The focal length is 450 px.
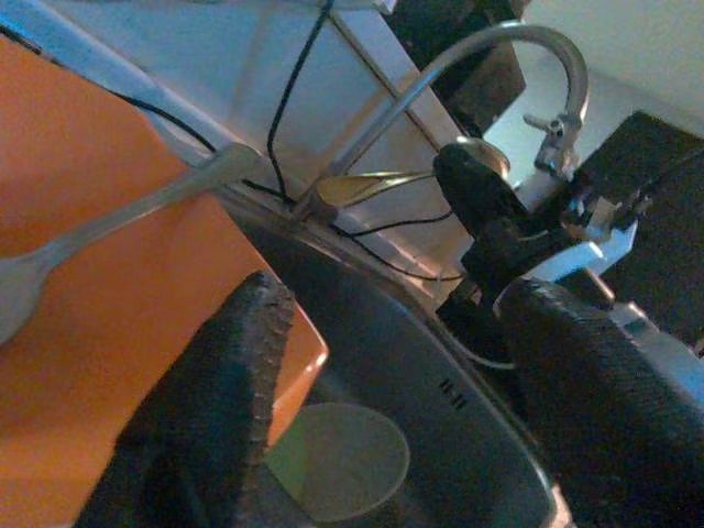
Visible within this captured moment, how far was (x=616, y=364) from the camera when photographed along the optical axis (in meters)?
0.07

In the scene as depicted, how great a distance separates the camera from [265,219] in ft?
1.53

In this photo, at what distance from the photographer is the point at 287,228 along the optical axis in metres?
0.49

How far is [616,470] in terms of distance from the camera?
6.3 centimetres

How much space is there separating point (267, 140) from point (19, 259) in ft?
1.27

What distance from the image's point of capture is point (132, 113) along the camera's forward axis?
0.691 feet

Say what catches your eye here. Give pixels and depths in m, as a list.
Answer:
- spoon (122, 221): 0.181 m

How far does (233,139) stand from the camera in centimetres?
48.1

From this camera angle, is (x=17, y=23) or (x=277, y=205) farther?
(x=277, y=205)

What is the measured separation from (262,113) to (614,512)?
1.616ft

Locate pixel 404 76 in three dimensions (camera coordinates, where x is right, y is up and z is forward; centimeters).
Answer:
(6.1, 23.4, 53.1)

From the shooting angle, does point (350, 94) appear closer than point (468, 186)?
No

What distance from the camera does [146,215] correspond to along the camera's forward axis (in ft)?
0.64

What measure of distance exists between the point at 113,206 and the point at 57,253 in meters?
0.04

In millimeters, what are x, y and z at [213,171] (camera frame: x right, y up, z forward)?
(-71, 50, 224)

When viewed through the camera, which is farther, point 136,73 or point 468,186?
point 136,73

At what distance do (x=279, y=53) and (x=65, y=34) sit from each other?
0.18 meters

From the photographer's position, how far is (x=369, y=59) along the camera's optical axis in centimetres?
50.1
